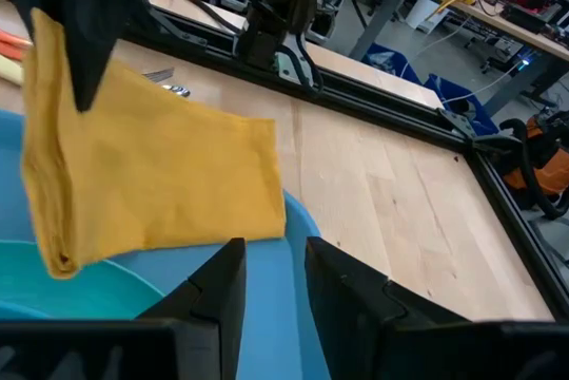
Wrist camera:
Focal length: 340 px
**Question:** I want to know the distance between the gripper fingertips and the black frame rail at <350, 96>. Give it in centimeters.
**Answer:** 42.6

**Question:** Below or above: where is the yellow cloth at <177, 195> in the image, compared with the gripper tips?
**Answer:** above

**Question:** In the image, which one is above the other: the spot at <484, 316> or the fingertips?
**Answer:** the fingertips

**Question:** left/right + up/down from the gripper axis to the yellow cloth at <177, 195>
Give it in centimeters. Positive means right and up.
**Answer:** (-6.2, -4.3)

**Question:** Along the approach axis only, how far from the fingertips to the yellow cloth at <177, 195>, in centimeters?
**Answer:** 15.7

